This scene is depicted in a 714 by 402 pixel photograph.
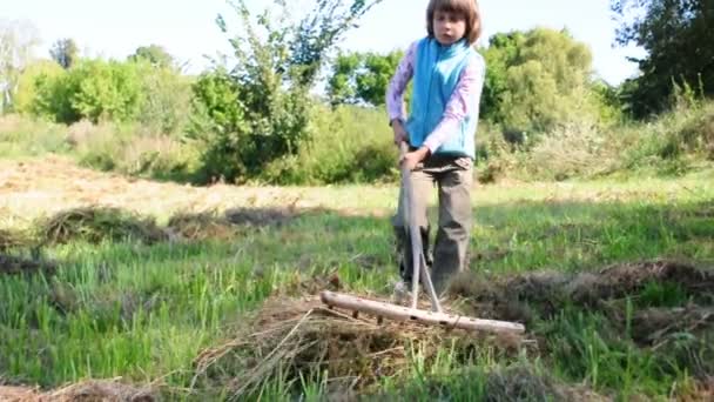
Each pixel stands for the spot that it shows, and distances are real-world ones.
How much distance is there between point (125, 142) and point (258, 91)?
723 cm

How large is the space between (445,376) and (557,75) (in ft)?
130

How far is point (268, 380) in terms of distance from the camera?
94.0 inches

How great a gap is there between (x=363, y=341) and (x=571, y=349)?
0.71 m

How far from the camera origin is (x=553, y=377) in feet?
7.32

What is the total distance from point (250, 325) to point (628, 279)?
1.68 meters

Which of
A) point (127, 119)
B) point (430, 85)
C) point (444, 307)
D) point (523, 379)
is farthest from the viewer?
point (127, 119)

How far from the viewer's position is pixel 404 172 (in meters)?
3.20

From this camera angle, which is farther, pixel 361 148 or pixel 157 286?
pixel 361 148

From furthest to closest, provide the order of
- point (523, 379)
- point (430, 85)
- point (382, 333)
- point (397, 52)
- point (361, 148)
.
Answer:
point (397, 52), point (361, 148), point (430, 85), point (382, 333), point (523, 379)

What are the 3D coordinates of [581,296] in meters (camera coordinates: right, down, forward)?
(0.93, 0.39, 3.29)

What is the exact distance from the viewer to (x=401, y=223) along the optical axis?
382 cm

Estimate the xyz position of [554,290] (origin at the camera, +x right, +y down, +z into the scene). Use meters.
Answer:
(0.84, 0.38, 3.38)

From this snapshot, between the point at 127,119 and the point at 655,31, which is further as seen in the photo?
the point at 127,119

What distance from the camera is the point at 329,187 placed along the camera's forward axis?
1580 cm

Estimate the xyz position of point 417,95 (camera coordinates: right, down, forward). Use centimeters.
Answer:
(29, -51, 384)

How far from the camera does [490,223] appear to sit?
6.66 m

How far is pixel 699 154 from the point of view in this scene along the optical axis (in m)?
13.6

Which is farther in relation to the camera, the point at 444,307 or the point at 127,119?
the point at 127,119

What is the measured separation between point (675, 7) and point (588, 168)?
9041 millimetres

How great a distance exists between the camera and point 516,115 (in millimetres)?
27609

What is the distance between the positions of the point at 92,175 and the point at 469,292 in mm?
16229

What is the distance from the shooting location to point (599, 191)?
10.2 m
